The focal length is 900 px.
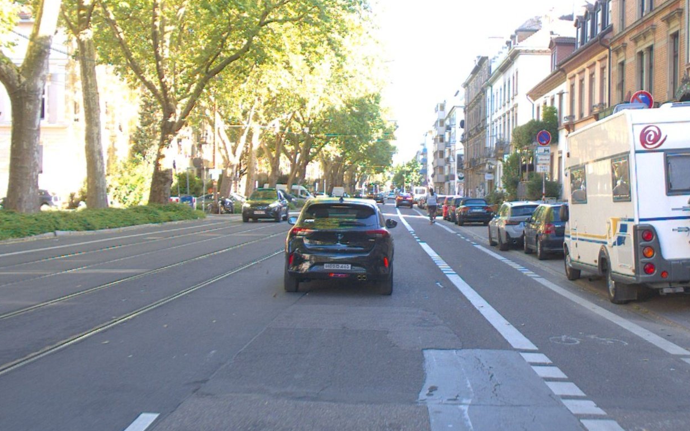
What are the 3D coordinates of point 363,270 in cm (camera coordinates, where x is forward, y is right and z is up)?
(1318, 28, -76)

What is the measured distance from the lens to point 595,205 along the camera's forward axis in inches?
582

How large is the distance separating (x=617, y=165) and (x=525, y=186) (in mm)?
43211

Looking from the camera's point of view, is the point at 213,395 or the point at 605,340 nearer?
the point at 213,395

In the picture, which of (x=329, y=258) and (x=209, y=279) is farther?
(x=209, y=279)

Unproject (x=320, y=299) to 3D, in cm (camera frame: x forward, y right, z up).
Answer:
(1318, -34, -117)

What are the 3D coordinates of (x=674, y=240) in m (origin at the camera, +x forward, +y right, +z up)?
(12.08, 4.50, -0.32)

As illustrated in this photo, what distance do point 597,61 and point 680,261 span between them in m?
32.6

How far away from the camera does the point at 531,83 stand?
6828cm

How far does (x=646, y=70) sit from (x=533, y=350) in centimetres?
2796

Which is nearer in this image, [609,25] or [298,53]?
[609,25]

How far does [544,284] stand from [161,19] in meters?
37.3

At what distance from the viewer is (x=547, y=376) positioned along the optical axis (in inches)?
310

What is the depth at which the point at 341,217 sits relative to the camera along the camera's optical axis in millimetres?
13750

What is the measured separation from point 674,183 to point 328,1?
32.4 metres

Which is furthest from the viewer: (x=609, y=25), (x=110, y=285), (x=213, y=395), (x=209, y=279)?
(x=609, y=25)

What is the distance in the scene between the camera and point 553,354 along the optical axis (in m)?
8.96

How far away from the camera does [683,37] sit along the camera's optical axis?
29.9 meters

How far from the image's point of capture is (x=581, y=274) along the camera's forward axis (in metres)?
17.9

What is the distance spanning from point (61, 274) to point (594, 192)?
9.57 meters

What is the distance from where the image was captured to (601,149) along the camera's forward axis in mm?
14038

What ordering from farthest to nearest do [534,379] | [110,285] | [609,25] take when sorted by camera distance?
1. [609,25]
2. [110,285]
3. [534,379]

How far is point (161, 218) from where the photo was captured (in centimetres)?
4240
